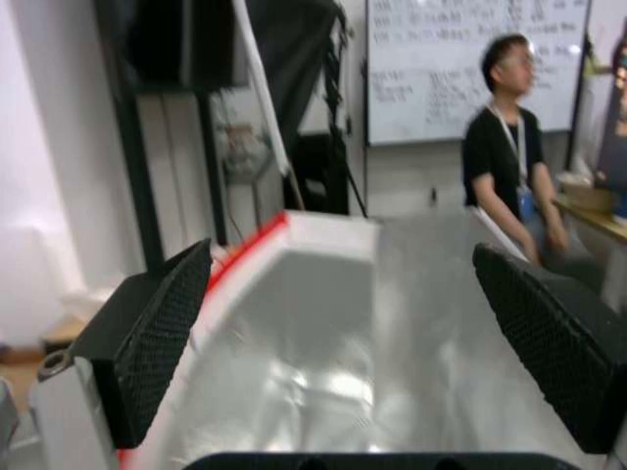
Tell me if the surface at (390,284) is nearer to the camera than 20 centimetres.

no

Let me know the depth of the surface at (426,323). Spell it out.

thirty-four centimetres

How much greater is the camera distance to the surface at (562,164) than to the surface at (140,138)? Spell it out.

one hundred seventy-seven centimetres

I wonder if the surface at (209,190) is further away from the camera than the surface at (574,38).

no

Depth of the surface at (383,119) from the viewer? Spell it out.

two hundred thirty-six centimetres

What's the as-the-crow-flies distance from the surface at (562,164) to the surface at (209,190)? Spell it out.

two hundred seventy-three centimetres

